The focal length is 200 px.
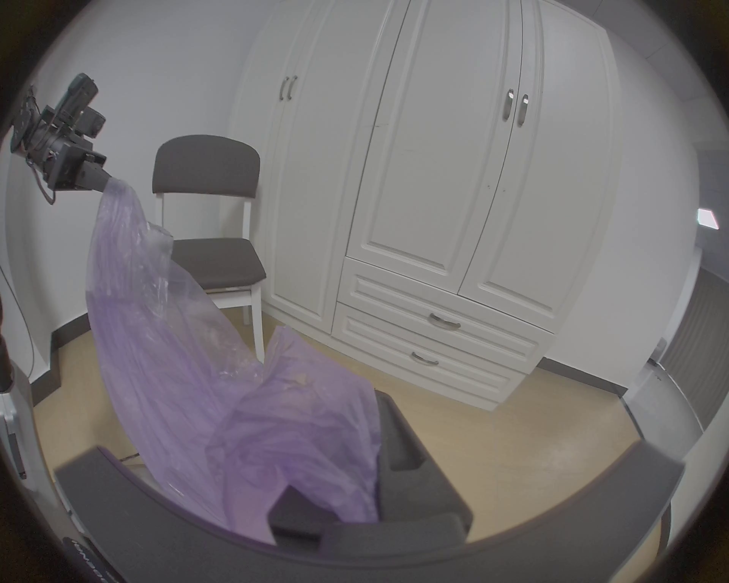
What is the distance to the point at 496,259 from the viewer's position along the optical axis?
1.683ft

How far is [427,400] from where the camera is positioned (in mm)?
722

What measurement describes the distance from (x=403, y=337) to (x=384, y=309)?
129 mm

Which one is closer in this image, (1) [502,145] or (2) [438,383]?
(1) [502,145]

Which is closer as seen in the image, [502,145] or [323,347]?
[502,145]

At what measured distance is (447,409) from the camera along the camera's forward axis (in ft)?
2.269

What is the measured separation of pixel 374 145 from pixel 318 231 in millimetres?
350

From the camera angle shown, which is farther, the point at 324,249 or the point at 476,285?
the point at 324,249

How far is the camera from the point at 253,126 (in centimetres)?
62.1

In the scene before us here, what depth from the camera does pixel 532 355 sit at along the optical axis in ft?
1.768

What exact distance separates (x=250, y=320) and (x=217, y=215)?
0.613m

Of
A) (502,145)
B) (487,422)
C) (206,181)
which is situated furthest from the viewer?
(487,422)

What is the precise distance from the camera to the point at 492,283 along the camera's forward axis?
53.9 centimetres

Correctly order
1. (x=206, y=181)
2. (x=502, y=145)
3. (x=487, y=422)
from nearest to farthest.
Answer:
(x=502, y=145)
(x=206, y=181)
(x=487, y=422)

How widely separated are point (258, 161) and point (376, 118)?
440 millimetres

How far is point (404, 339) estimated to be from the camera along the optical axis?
0.715 m

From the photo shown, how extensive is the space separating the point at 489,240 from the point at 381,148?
0.423m

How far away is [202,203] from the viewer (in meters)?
0.832

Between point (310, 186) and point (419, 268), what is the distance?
0.479m

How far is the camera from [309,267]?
762 mm

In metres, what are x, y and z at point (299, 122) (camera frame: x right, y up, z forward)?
(-0.242, 0.621, 0.561)

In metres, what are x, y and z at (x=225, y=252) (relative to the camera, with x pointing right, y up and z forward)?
(-0.414, 0.118, 0.504)

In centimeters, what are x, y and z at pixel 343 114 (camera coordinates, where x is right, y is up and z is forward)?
(-7.2, 58.3, 50.7)
